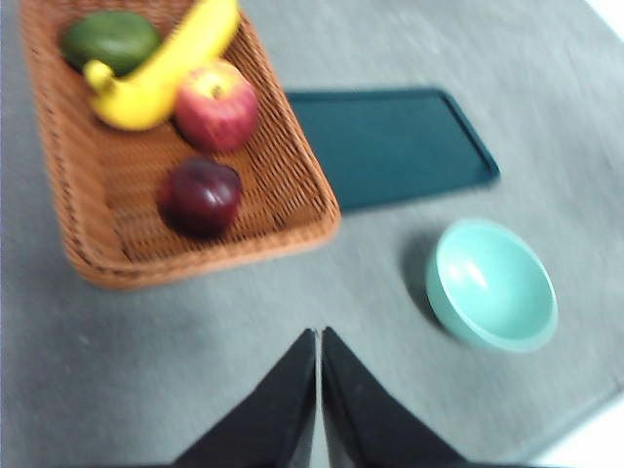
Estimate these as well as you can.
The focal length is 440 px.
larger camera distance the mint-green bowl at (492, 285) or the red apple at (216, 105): The mint-green bowl.
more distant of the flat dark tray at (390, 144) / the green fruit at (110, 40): The flat dark tray.
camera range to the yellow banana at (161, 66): 38.3 cm.
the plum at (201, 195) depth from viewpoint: 32.1 cm.
